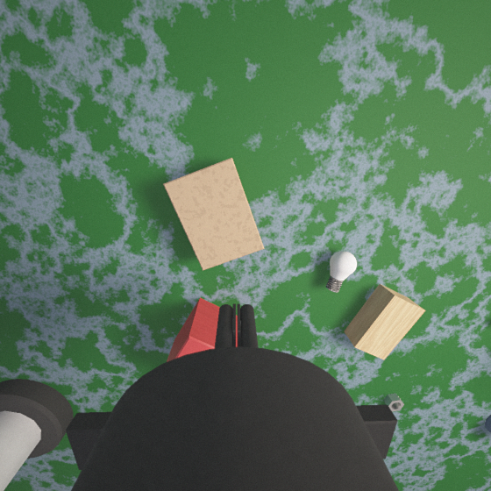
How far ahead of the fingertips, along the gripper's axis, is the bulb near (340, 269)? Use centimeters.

5.2 centimeters along the approach axis.

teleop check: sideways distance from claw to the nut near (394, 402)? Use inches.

Around 6.8 inches to the right.

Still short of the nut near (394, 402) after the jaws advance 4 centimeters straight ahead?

yep

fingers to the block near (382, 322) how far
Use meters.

0.146 meters in a straight line.

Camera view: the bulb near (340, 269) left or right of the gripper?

Right, I think.

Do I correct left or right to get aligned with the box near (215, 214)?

Left, I think.

